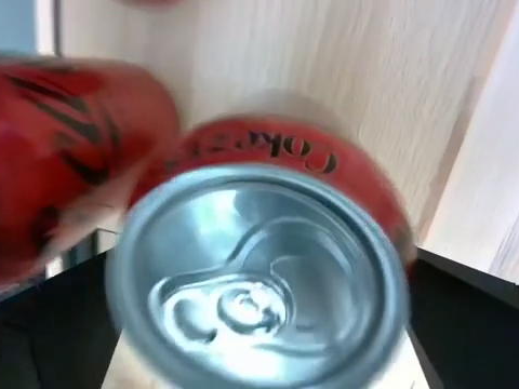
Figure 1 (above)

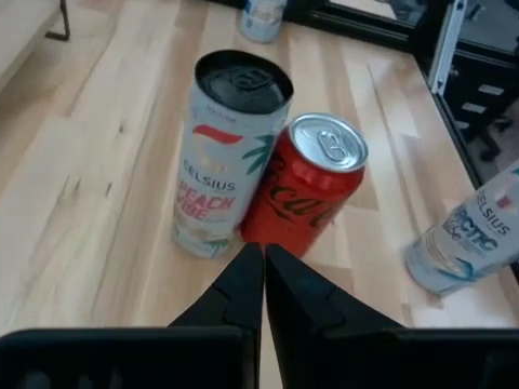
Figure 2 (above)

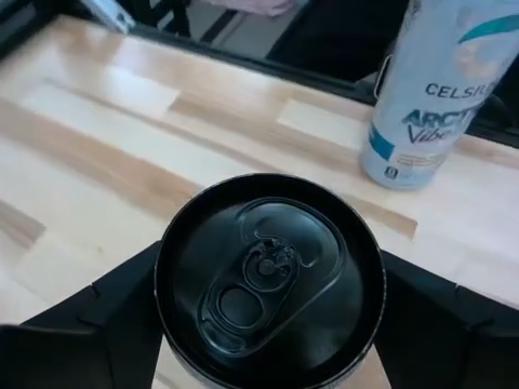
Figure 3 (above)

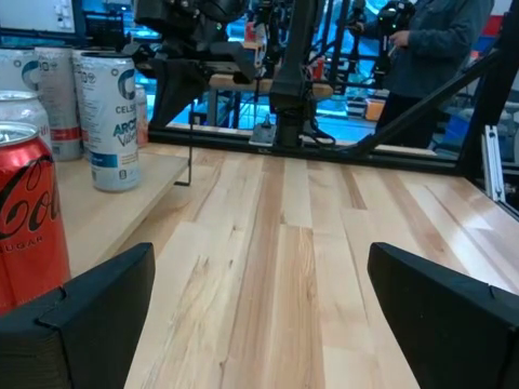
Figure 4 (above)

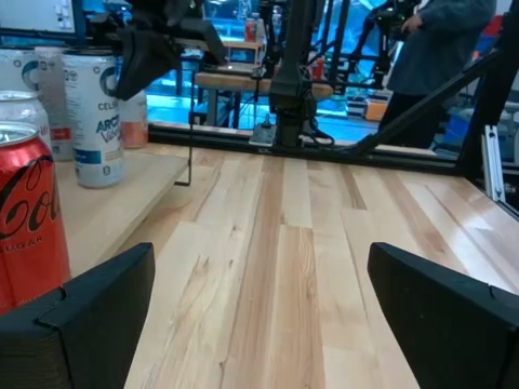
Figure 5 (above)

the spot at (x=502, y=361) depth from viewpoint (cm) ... 6.4
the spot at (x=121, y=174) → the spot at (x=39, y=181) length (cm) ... 25.0
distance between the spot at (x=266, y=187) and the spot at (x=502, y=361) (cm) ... 54.1
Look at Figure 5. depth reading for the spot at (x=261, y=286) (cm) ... 36.1
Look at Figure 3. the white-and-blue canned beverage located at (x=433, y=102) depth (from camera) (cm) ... 20.2
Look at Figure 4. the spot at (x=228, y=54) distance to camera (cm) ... 37.2
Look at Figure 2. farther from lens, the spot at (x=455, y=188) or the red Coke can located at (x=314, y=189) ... spot at (x=455, y=188)
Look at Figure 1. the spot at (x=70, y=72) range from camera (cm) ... 11.2
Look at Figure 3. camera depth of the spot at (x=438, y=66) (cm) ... 18.4
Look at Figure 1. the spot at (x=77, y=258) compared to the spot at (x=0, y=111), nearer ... spot at (x=0, y=111)
